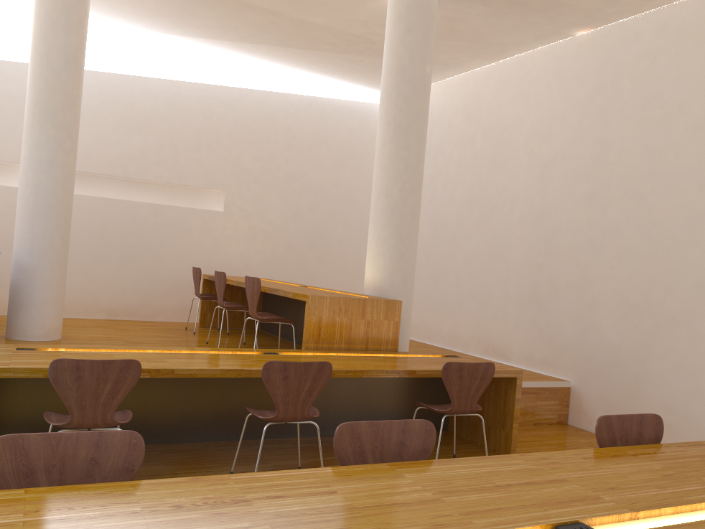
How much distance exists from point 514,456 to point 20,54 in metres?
6.97

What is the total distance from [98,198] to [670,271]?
230 inches

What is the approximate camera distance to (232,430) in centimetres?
417

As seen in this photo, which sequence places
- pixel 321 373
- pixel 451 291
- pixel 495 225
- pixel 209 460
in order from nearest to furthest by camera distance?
pixel 321 373, pixel 209 460, pixel 495 225, pixel 451 291

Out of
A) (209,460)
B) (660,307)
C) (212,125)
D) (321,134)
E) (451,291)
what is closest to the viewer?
(209,460)

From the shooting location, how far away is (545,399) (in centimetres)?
542

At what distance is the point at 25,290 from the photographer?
206 inches

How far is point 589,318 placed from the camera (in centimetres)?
543

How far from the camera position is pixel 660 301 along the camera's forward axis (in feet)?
15.8

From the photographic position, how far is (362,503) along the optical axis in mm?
1610

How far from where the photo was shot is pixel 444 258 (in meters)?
7.43

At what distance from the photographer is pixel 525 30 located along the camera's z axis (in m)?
5.85

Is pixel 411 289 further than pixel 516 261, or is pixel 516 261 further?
pixel 516 261

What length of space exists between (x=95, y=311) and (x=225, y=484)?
6.14 metres

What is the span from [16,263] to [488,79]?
16.4 feet

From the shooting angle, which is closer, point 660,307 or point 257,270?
point 660,307

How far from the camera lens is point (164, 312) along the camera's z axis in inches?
298

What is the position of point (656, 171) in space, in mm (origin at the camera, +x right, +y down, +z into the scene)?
(2364, -726, 4947)

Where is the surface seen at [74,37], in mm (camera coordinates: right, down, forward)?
(-2331, -1901, 5345)

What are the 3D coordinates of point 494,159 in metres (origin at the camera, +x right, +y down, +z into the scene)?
(1.50, -1.11, 6.74)

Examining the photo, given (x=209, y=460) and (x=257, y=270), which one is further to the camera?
(x=257, y=270)

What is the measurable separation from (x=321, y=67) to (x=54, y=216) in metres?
3.76

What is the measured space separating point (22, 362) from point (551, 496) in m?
2.52
